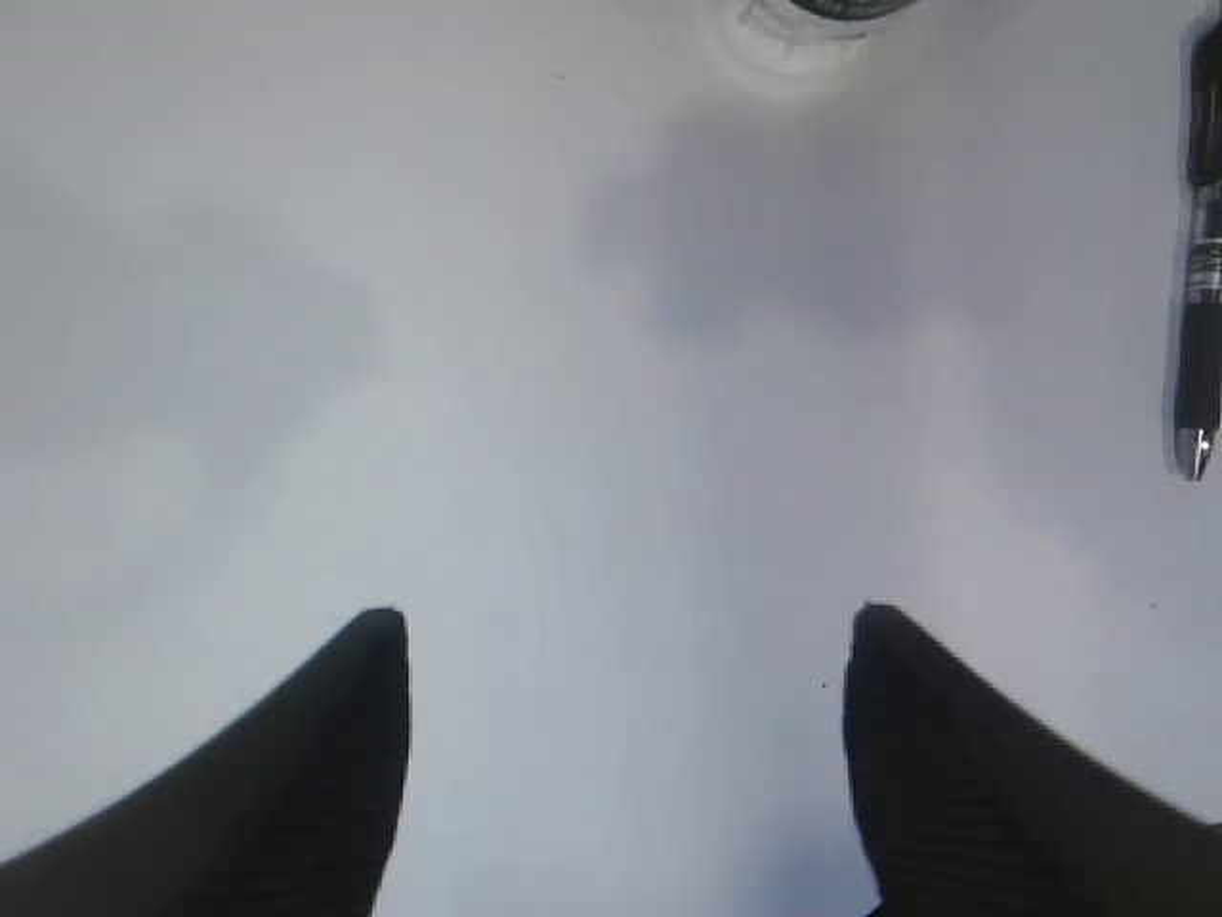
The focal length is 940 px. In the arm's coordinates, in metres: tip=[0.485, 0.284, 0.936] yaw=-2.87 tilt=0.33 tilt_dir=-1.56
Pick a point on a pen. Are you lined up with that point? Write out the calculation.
Pen: pixel (1194, 377)
Spot straight below the gripper: (575, 503)
Error right in the image ~ 0.189 m
Error up in the image ~ 0.039 m
Image right, in the arm's axes = (cos(yaw), sin(yaw)) = (cos(-2.87), sin(-2.87)) = (-0.963, -0.268)
Image up, in the arm's axes = (-sin(yaw), cos(yaw)) = (0.268, -0.963)
Move = error right * image right + error up * image up = 0.189 * (-0.963, -0.268) + 0.039 * (0.268, -0.963) = (-0.172, -0.088) m
New position = tip + move = (0.485, 0.284) + (-0.172, -0.088) = (0.313, 0.196) m
Distance to move = sqrt((-0.172)**2 + (-0.088)**2) = 0.193 m
Lined up (within 0.02 m)? 0.193 >= 0.02, so no
